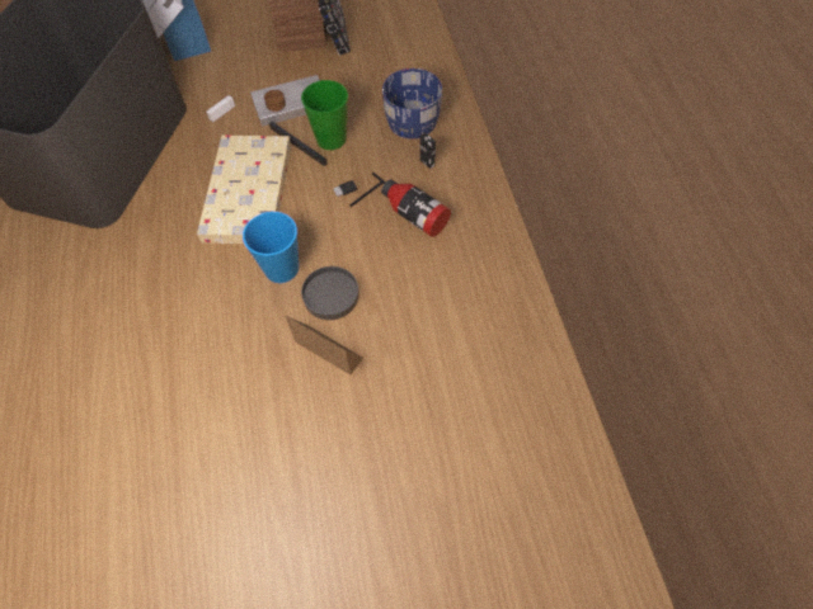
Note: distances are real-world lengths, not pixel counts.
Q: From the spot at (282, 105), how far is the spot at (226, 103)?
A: 4.4 inches
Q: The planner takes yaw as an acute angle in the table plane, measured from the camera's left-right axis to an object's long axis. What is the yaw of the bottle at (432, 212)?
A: 41 degrees
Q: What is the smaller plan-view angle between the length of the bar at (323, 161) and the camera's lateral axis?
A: 41 degrees
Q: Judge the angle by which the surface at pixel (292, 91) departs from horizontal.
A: 0 degrees
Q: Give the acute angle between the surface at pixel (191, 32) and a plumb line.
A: 0 degrees
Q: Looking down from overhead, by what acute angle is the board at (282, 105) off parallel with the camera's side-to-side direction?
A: 20 degrees
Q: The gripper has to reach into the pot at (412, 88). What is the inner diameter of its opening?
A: 4.0 inches
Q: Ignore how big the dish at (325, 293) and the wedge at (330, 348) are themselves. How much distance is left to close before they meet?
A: 0.7 inches
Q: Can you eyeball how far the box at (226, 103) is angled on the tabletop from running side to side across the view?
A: 49 degrees
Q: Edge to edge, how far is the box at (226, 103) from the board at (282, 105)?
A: 1.4 inches
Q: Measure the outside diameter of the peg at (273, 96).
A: 1.5 inches
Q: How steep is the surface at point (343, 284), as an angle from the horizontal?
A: 1 degree
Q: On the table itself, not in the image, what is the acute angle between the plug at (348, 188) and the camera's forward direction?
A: 65 degrees
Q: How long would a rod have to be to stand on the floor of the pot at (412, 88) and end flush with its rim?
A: 2.7 inches
